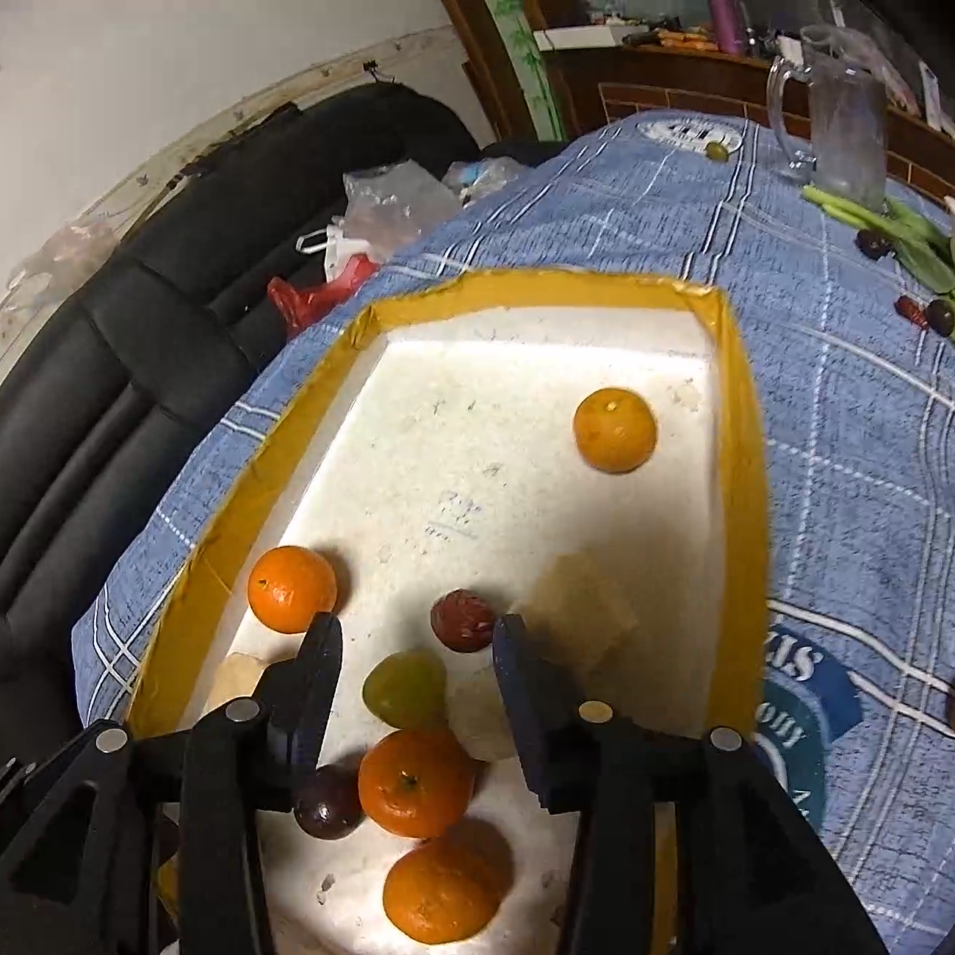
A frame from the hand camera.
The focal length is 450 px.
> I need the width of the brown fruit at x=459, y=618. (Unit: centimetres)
2.0 centimetres
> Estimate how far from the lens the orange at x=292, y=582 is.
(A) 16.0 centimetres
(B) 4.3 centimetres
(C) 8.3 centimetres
A
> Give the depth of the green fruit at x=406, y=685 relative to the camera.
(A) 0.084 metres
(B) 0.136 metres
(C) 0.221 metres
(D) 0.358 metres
B
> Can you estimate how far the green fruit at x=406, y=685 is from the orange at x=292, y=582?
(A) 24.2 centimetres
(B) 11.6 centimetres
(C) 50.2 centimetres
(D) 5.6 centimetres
D
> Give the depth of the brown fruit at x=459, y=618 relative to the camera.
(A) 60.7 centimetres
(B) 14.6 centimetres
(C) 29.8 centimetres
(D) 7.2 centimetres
B
